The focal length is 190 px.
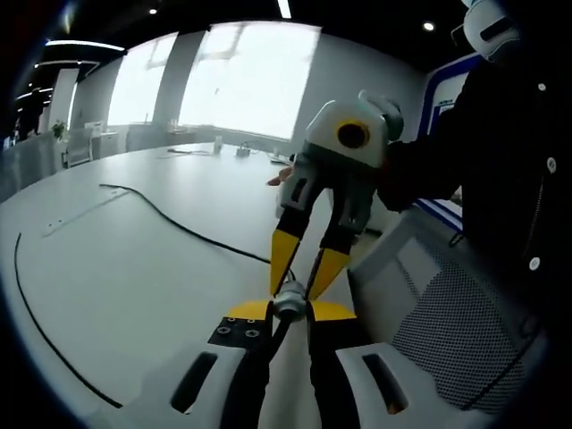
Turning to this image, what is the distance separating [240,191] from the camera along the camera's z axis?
0.58 meters

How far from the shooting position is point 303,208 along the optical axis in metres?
0.16

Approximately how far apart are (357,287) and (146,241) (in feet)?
1.23

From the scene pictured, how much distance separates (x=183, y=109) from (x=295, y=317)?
10.904 ft

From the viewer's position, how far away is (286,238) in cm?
14.4

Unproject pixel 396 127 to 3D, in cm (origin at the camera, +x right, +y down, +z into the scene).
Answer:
(10.1, -8.4, 14.3)

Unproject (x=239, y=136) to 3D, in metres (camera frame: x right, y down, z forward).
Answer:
(-0.679, -1.100, 2.373)

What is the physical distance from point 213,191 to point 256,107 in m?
2.22

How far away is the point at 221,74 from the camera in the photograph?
2071 mm

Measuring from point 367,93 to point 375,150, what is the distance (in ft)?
0.22

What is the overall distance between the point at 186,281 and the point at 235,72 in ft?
9.47

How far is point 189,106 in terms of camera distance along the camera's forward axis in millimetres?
2315

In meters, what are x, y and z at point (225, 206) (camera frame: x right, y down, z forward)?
(-0.160, -0.024, 0.455)

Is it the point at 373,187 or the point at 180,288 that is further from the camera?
the point at 180,288

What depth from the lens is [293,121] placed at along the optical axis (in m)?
2.25

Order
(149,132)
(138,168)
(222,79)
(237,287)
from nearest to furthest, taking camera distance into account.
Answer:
1. (237,287)
2. (138,168)
3. (149,132)
4. (222,79)

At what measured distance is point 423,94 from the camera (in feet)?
5.69

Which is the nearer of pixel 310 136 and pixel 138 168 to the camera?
pixel 310 136

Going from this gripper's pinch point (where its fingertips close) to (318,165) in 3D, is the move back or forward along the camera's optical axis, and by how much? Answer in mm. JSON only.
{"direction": "forward", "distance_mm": 63}

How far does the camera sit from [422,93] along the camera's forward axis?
173.3 centimetres

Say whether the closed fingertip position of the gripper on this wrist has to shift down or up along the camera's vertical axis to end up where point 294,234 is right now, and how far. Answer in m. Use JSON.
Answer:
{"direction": "up", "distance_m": 0.044}

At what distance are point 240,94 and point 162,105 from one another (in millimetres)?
1564

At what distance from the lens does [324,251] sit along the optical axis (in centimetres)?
14.1

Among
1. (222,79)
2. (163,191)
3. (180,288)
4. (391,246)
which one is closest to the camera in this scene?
(180,288)

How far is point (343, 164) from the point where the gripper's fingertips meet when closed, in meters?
0.13

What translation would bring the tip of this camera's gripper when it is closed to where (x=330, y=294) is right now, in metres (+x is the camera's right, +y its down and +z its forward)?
(0.057, 0.058, 0.145)

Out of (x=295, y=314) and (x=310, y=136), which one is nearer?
(x=295, y=314)
